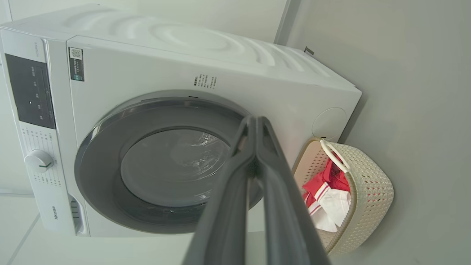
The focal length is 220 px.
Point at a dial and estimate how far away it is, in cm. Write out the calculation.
Position in the image: (39, 160)
Edges: (30, 152), (46, 170)
Size in the image = √((46 − 30)² + (170 − 152)²) = 24 px
True size ≈ 4.3 cm
Distance = focal length × true size / size in the image = 220 × 4.3 / 24 = 39.4 cm
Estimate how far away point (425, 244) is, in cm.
36.0
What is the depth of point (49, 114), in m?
0.365
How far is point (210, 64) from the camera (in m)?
0.394
